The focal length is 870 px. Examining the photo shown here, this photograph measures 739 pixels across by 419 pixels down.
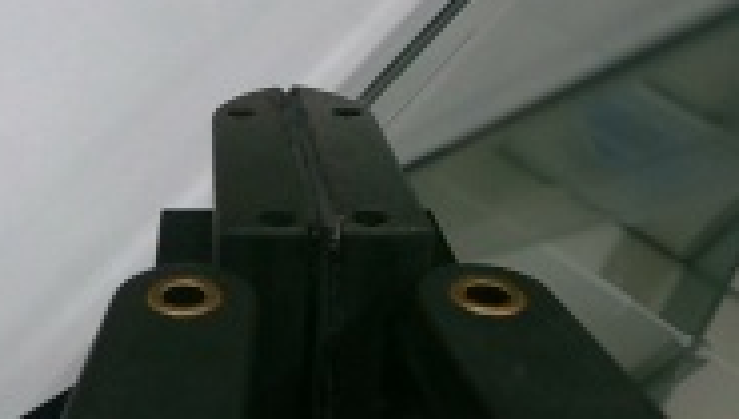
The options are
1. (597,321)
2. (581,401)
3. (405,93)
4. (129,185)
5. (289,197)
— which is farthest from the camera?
(405,93)

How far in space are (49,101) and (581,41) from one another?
15.0cm

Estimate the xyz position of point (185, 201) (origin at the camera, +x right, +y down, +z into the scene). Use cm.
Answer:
(-4.6, -0.2, 21.1)

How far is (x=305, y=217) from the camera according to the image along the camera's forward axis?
89 mm

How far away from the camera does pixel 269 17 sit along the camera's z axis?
0.807ft

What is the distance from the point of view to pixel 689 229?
0.710ft

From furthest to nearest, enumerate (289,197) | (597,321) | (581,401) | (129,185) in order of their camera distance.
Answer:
1. (129,185)
2. (597,321)
3. (289,197)
4. (581,401)

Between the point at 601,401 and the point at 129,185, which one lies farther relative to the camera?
the point at 129,185

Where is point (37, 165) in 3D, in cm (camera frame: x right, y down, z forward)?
(-8.3, -1.1, 20.8)

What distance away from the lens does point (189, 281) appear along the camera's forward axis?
3.13 inches

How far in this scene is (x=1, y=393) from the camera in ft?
0.583

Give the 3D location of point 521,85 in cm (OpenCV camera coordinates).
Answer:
(4.0, -3.4, 24.7)

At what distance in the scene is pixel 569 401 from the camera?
0.068 metres

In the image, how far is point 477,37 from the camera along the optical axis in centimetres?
25.5

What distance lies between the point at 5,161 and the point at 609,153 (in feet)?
0.480

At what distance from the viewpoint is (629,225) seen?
22.8 cm

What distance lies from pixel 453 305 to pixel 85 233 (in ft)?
0.470

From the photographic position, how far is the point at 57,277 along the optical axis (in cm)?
19.4

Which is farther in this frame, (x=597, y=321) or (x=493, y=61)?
(x=493, y=61)

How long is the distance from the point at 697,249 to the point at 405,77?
84mm

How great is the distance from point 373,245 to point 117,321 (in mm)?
26

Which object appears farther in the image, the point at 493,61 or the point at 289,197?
the point at 493,61
